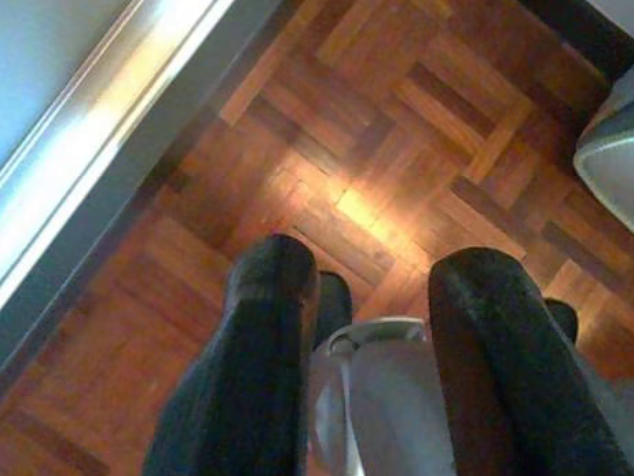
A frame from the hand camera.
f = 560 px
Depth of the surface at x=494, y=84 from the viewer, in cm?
67.4 centimeters
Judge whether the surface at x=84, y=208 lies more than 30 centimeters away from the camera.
yes
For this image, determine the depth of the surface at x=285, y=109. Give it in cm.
64.7 centimeters
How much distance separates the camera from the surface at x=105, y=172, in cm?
54.4 centimeters
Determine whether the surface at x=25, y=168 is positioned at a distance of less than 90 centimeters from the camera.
yes
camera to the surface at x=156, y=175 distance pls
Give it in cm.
62.7 centimeters
